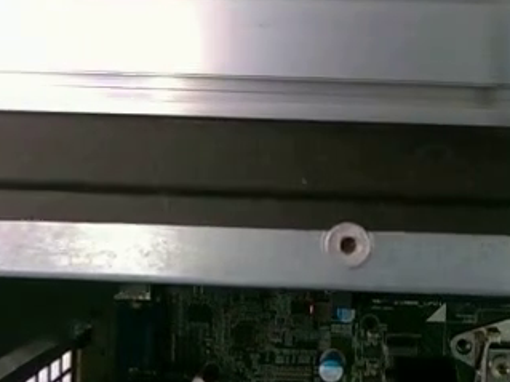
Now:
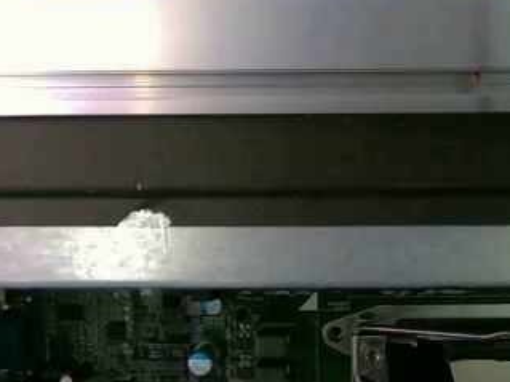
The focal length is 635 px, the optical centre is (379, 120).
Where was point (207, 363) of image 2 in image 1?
[338, 371]
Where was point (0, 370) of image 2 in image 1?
[130, 368]
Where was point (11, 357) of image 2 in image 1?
[141, 356]
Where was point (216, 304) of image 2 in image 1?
[351, 313]
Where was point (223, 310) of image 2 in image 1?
[354, 319]
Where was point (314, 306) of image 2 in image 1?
[442, 317]
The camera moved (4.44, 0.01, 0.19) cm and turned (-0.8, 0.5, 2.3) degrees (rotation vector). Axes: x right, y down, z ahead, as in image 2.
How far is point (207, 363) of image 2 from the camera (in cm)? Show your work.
Same point in image 1: (338, 371)
Lens distortion: small
Corrected for the turn = (338, 371) rotated by (0.8, -0.5, -2.3) degrees = (343, 362)
Parallax in x = 343 - 207 = 136 px
Pixels from centre = 343 - 379 = -36 px
Depth = (focal length * move right - pixels from centre * move ahead) / parallax = (635 * 4.44 - (-36) * 0.19) / 136 = (2819.4 - (-6.84)) / 136 = 2826.24 / 136 = 20.8 cm
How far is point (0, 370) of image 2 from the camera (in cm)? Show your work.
Same point in image 1: (130, 368)
Lens distortion: too large to triangulate
Estimated depth ≈ 20.8 cm
